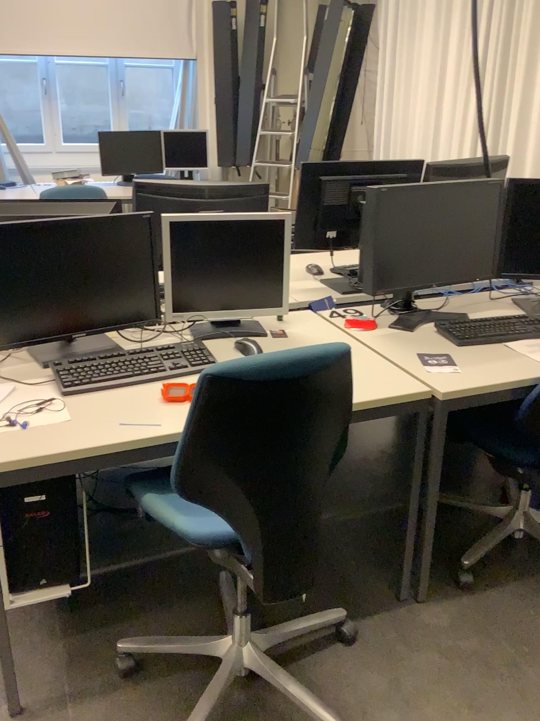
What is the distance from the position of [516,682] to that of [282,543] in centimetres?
91

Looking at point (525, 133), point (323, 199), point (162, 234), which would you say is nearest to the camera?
point (162, 234)

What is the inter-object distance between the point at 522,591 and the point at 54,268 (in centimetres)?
179

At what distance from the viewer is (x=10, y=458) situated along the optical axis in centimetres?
151

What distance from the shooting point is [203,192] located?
9.08 feet

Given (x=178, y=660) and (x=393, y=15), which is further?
(x=393, y=15)

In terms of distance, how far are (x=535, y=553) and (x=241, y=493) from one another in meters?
1.42

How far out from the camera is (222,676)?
168 centimetres

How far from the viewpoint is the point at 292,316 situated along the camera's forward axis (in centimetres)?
247

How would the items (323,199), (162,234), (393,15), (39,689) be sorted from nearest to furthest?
(39,689) < (162,234) < (323,199) < (393,15)

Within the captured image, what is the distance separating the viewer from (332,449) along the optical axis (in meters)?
1.49

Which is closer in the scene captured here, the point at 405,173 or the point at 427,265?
the point at 427,265

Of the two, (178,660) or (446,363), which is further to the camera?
(446,363)

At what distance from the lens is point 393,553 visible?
2355mm

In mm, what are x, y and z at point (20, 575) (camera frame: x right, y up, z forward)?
(-692, -595, 1880)

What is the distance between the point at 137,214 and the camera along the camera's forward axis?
2104 mm

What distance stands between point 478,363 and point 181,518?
3.41 ft

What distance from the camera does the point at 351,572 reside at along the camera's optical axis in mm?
2251

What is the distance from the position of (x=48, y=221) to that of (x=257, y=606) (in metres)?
1.29

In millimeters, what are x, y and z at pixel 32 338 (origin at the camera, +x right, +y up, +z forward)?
(-706, 66, 2006)

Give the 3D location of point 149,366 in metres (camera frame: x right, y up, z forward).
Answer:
(-0.35, -0.02, 1.96)

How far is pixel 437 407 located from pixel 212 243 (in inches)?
34.4

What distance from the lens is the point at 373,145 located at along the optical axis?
4649 millimetres
